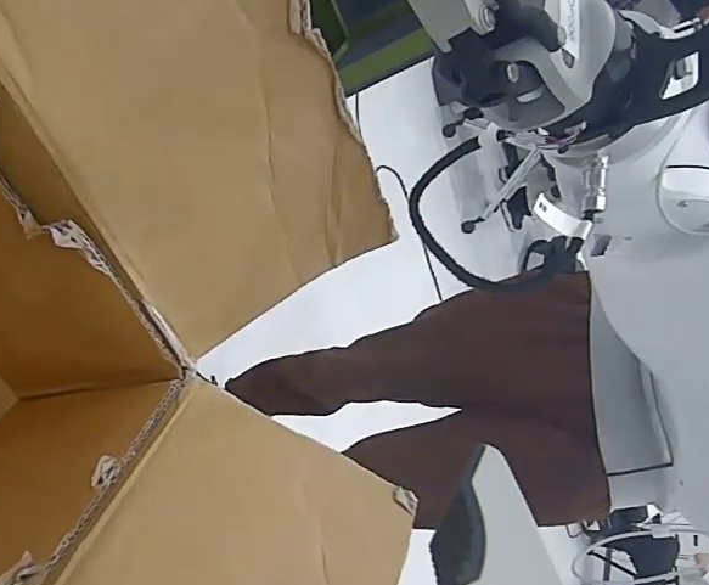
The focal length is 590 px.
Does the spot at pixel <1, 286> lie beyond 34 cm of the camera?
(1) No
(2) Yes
1
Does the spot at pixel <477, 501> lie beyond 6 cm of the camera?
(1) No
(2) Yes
2
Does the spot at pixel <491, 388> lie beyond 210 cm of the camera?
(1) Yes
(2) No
2
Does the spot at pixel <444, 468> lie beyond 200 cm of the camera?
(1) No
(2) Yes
1
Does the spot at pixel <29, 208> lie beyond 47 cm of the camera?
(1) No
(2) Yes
1
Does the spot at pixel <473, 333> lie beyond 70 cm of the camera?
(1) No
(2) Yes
2
